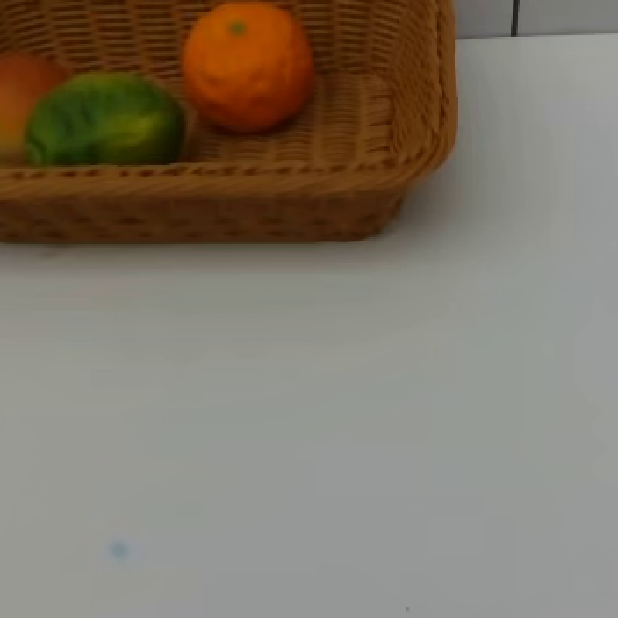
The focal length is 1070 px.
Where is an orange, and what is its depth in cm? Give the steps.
Position in the image: (246, 58)
Endpoints: (183, 67), (313, 67)
Size in pixels = 313 - 183 = 130 px
Physical size ≈ 7.0 cm
Depth = focal length · physical size / size in pixels = 1070 · 7.0 / 130 = 57.6 cm
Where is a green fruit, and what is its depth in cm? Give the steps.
Position in the image: (106, 118)
Endpoints: (30, 120), (183, 118)
Size in pixels = √((183 - 30)² + (120 - 118)²) = 153 px
Physical size ≈ 7.5 cm
Depth = focal length · physical size / size in pixels = 1070 · 7.5 / 153 = 52.5 cm
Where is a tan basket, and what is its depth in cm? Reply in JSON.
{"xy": [332, 176], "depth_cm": 48.7}
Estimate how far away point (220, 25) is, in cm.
56.6
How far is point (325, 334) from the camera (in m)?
0.51
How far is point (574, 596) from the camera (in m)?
0.41
